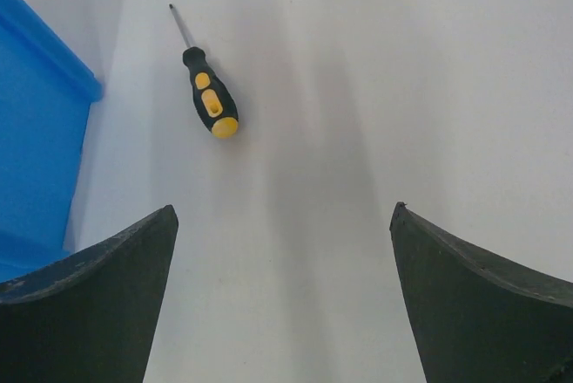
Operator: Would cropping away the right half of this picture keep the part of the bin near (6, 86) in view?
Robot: yes
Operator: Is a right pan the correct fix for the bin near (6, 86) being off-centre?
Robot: no
